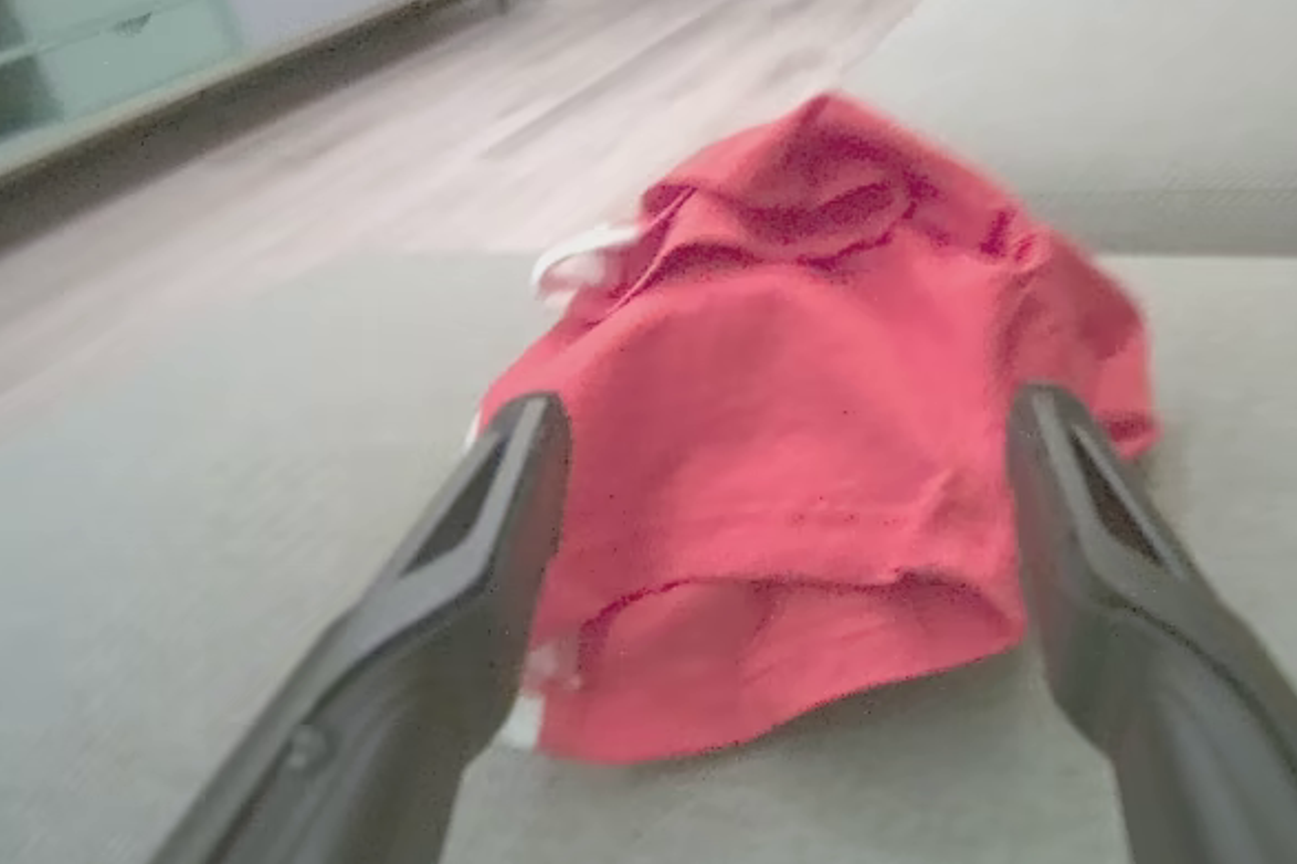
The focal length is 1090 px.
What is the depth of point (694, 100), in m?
2.080
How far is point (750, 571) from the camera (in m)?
0.241
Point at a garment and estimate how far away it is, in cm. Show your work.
Pixel: (816, 328)
Endpoints: (562, 755), (1007, 194)
Apparent size = √((1007 − 562)² + (755 − 194)²) = 716 px
Physical size ≈ 17.1 cm
Distance from the camera = focal length × physical size / apparent size = 1090 × 17.1 / 716 = 26.0 cm
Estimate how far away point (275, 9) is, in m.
2.471
